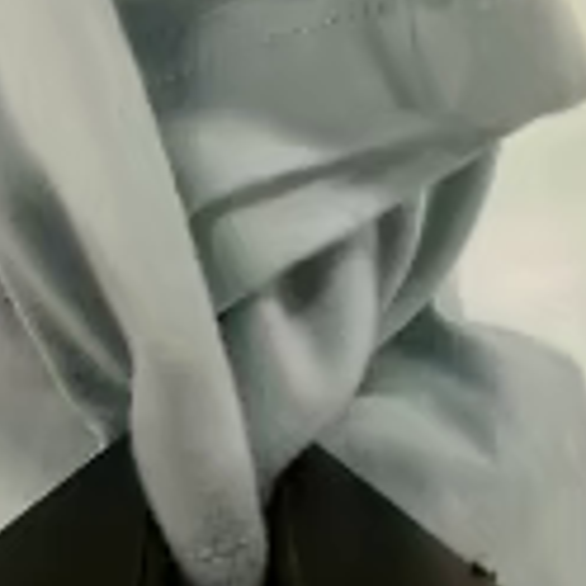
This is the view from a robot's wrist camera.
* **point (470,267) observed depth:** 556mm
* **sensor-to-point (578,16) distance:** 579mm
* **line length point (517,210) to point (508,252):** 22mm
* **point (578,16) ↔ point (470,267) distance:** 141mm
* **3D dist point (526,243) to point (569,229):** 23mm
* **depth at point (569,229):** 563mm
